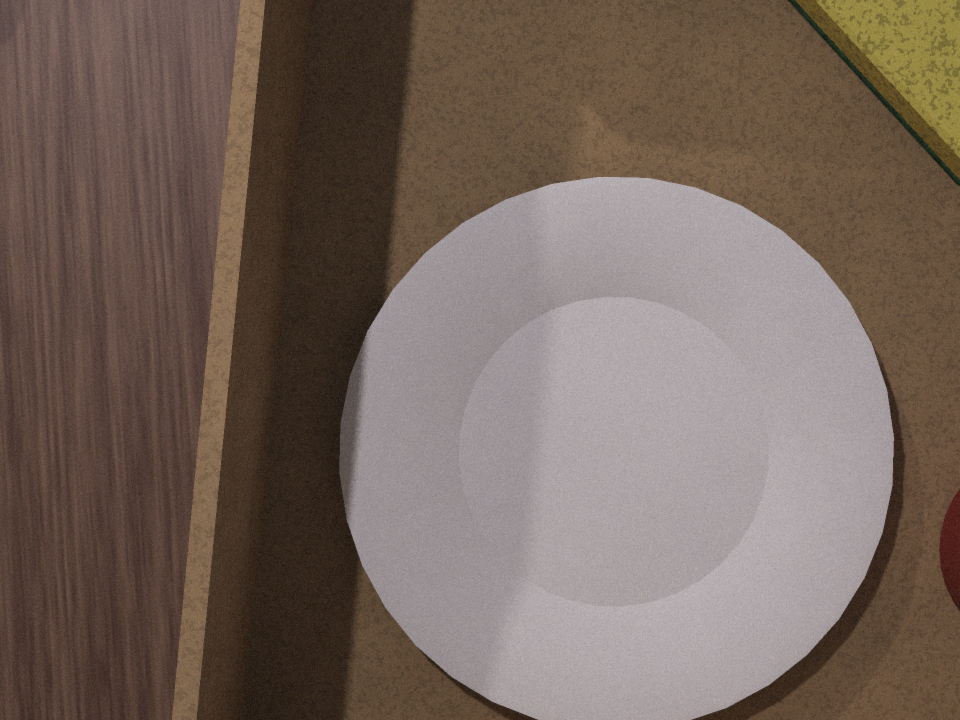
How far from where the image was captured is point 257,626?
1.996ft

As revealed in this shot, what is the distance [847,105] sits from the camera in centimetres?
60.4

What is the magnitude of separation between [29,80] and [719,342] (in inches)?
10.57

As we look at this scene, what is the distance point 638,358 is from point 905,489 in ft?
0.358

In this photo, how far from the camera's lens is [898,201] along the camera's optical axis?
0.604m

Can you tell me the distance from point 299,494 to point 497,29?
18.4cm

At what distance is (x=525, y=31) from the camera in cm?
60.3

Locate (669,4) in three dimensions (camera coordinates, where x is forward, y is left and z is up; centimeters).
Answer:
(60.3, -6.9, 12.9)

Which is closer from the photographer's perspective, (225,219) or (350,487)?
(225,219)

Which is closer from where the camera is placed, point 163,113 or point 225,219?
point 225,219

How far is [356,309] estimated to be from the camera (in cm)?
60.5

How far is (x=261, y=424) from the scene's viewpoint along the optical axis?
0.576m

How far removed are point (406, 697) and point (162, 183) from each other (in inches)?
8.19

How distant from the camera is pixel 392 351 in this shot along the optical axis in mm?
592

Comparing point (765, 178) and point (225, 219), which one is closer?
point (225, 219)

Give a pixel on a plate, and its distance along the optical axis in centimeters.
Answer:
[616, 452], 60.3 centimeters

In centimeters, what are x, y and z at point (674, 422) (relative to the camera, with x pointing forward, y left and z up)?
(60.2, -7.0, -2.3)

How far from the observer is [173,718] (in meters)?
0.491
